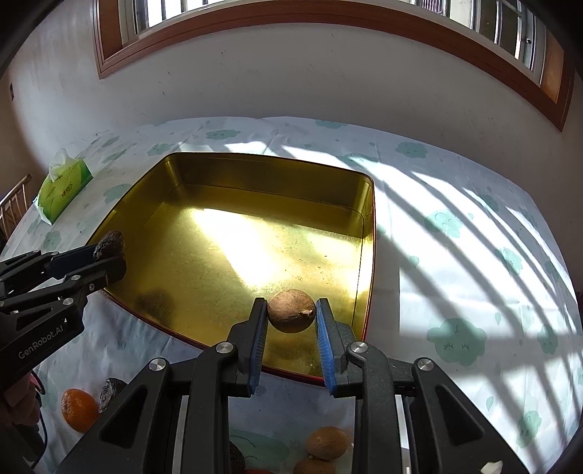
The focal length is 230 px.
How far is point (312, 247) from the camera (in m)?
0.20
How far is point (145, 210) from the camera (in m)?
0.22
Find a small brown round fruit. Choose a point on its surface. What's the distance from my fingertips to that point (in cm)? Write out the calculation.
Where the fingertips would meet: pixel (291, 309), depth: about 12.9 cm
Small brown round fruit: pixel (292, 308), depth: about 11.0 cm
Forward = object depth - fingertip depth = 11.0 - 12.9 = -1.9 cm
Right of the fingertips: about 0.0 cm
Down from the fingertips: about -0.6 cm
Total distance = sqrt(forward^2 + right^2 + down^2) = sqrt((-1.9)^2 + 0.0^2 + (-0.6)^2) = 2.0 cm
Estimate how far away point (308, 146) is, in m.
0.32
